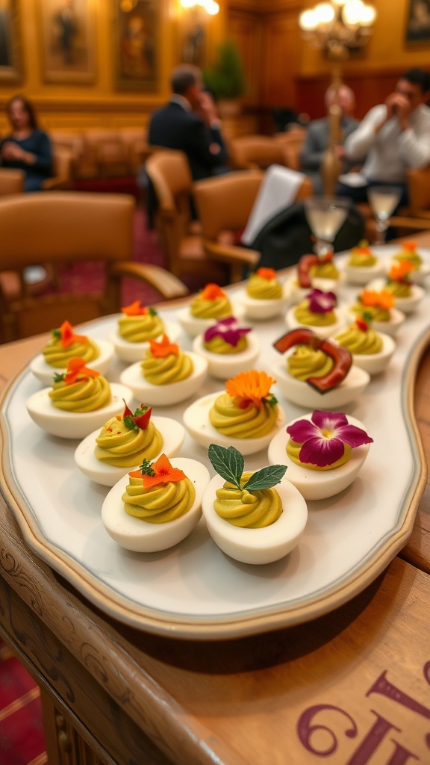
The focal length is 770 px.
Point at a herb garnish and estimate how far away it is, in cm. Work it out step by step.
Pixel: (236, 469)
Edge pixels: (207, 455), (278, 482)
Apparent size = sqrt((278 - 207)**2 + (482 - 455)**2) = 76 px
Physical size ~ 3.2 cm
Depth = focal length * physical size / apparent size = 770 * 3.2 / 76 = 32.4 cm
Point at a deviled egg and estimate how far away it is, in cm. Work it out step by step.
Pixel: (252, 510)
Edge pixels: (210, 447), (287, 553)
Apparent size = sqrt((287 - 210)**2 + (553 - 447)**2) = 131 px
Physical size ~ 5.4 cm
Depth = focal length * physical size / apparent size = 770 * 5.4 / 131 = 31.7 cm
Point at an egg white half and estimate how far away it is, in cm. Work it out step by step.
Pixel: (117, 473)
Edge pixels: (79, 468), (184, 432)
Apparent size = sqrt((184 - 79)**2 + (468 - 432)**2) = 111 px
Physical size ~ 5.1 cm
Depth = focal length * physical size / apparent size = 770 * 5.1 / 111 = 35.4 cm
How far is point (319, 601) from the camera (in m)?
0.30
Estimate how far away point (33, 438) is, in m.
0.38
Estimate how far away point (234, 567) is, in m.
0.31
